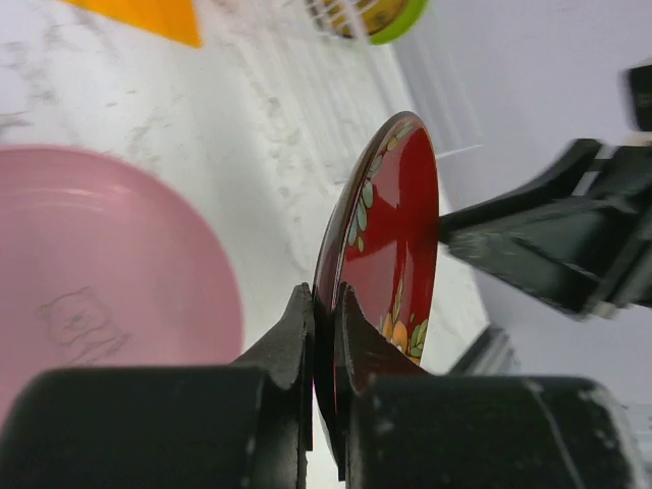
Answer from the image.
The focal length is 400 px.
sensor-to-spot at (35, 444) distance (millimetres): 31
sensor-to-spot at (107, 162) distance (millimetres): 241
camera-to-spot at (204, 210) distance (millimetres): 321
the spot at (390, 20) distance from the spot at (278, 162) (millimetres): 302
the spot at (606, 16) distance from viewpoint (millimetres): 620
